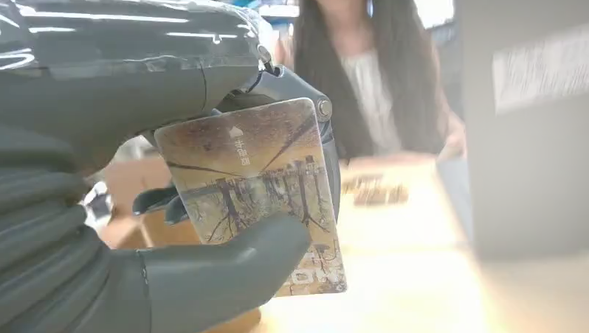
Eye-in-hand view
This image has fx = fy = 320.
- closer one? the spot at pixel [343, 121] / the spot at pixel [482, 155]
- The spot at pixel [482, 155].
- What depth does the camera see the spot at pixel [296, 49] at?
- The camera is 26.3 in from the spot at pixel [296, 49].
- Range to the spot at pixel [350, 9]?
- 23.3 in.
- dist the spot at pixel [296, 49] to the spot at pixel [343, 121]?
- The distance is about 7.1 in.
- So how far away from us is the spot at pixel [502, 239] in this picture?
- Somewhere near 9.2 in.
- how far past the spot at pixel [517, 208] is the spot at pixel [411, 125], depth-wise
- Roughly 15.5 in farther from the camera.
